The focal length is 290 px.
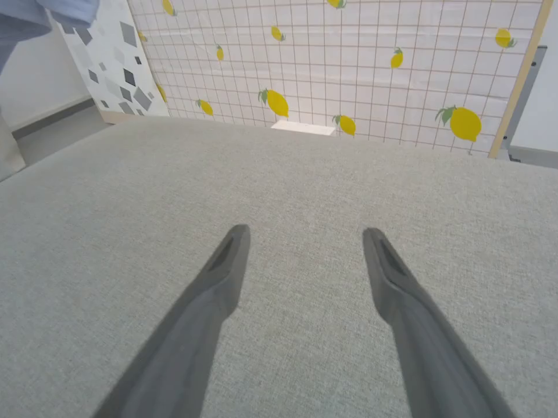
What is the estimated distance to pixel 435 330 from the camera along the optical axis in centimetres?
6.4

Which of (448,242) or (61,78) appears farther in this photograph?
(61,78)

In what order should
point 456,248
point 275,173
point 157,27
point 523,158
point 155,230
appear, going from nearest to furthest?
point 456,248
point 155,230
point 275,173
point 523,158
point 157,27

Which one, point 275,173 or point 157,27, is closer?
point 275,173

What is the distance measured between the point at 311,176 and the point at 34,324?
28.2 cm

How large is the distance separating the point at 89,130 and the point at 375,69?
1.481 meters

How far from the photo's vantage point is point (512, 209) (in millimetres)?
254

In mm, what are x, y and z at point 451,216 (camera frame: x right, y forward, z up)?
(159, 254, -7)

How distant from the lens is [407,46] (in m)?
0.703

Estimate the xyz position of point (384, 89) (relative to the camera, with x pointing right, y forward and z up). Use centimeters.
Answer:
(30.0, 79.2, 34.1)

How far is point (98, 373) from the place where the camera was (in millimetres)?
194

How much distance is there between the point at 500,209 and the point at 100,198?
0.427 meters

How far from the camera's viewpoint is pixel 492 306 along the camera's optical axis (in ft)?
0.601

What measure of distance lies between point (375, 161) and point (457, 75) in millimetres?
549

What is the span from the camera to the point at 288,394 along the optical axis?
16.6 cm

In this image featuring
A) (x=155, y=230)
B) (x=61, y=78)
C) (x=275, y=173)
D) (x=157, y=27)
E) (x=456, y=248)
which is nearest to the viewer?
(x=456, y=248)

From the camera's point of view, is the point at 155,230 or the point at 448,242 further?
the point at 155,230

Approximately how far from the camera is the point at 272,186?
31.9 centimetres

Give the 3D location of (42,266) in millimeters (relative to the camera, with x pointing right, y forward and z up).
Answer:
(-221, 273, -54)

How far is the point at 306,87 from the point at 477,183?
723mm

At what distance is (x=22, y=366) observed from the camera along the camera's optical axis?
8.19 inches

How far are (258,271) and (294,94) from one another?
32.78 inches

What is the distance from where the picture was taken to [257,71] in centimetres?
95.3
